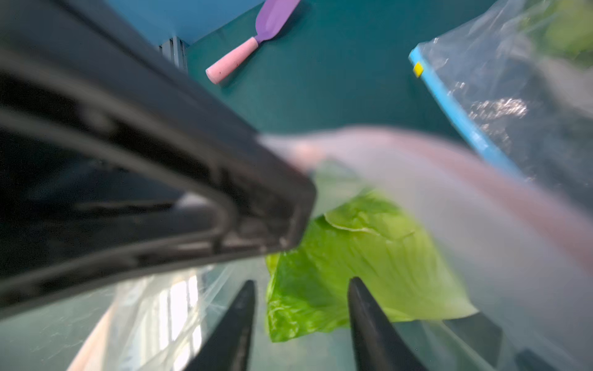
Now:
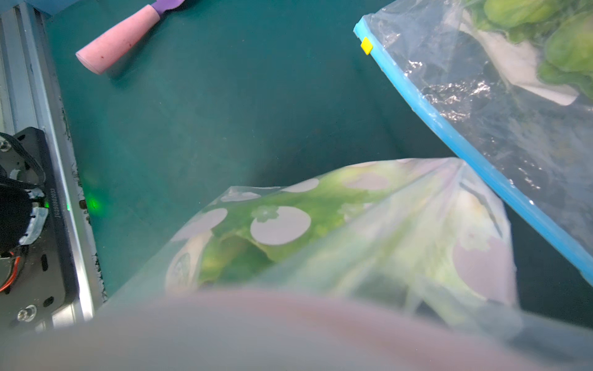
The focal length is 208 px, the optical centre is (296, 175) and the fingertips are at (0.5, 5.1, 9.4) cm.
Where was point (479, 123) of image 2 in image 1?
[514, 136]
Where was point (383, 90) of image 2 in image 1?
[429, 106]
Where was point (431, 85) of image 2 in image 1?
[472, 102]
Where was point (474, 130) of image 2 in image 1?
[508, 142]
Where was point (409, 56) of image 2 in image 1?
[455, 77]
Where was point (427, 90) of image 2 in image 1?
[468, 106]
